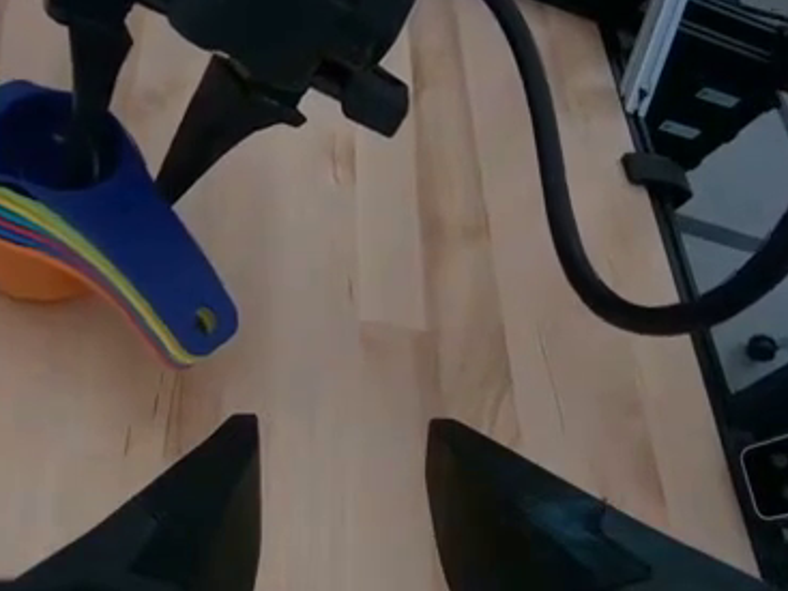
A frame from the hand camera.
fingertip-to-nested cups at (65,209) lateral offset ... left 10.0cm
end effector lateral offset to the orange cup at (11,265) ... left 13.1cm
approach-axis distance from the jaw tips to the nested cups at (65,209) ... 17.3cm
